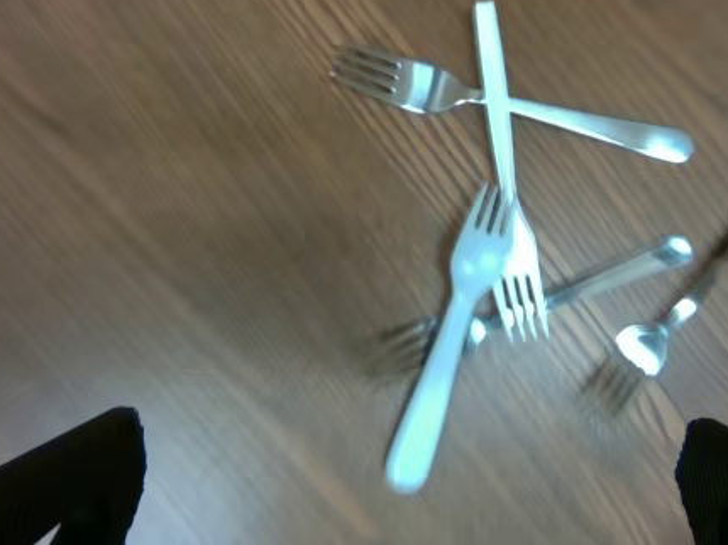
Based on this wrist cam shot, is the white fork @ <517, 290> left of where the TCP is now?
no

gripper to the metal fork @ <407, 82> move?? left right up down fwd back
About 0.004 meters left, 0.021 meters up and 0.221 meters forward.

What's the approach distance from the fingertips to the white fork @ <517, 290>?
Roughly 0.174 meters ahead of the tips.

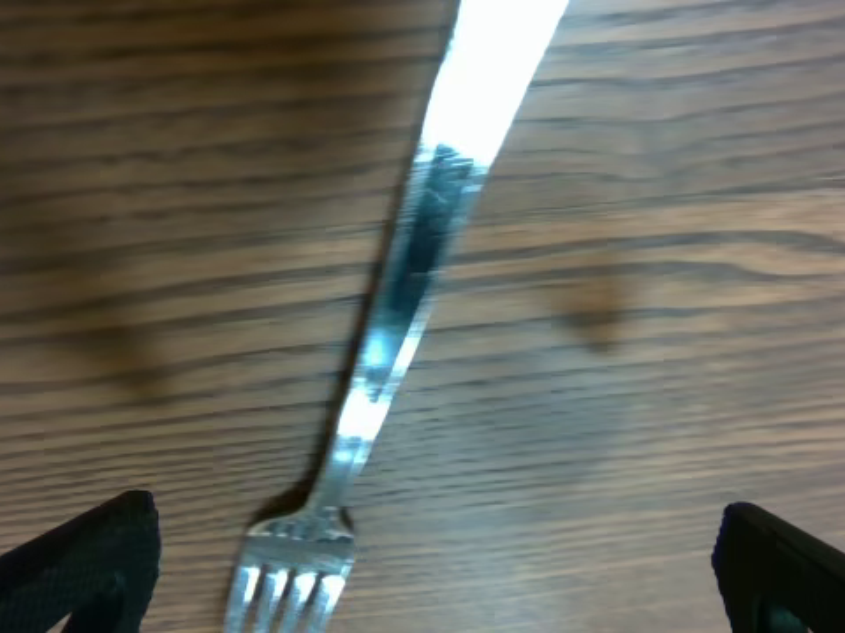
Based on this wrist cam shot, is the metal fork left of where the TCP is now?
yes

What's the approach distance from the fingertips to the metal fork?
Roughly 0.023 meters ahead of the tips.

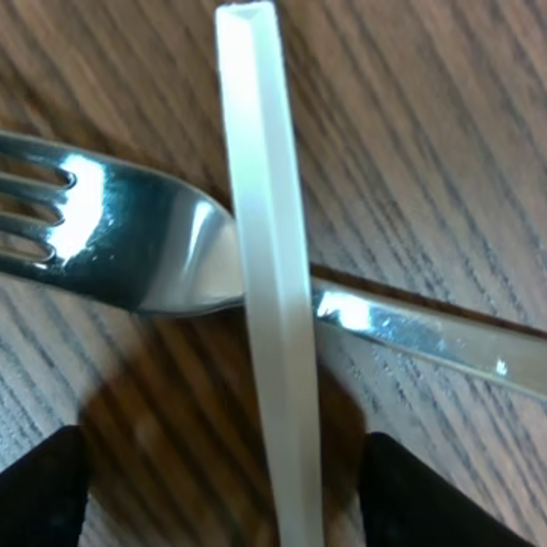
Based on this wrist cam shot, is the metal fork left of where the TCP is now?
yes

What's the approach distance from the fingertips to the metal fork?
Roughly 0.012 meters ahead of the tips.

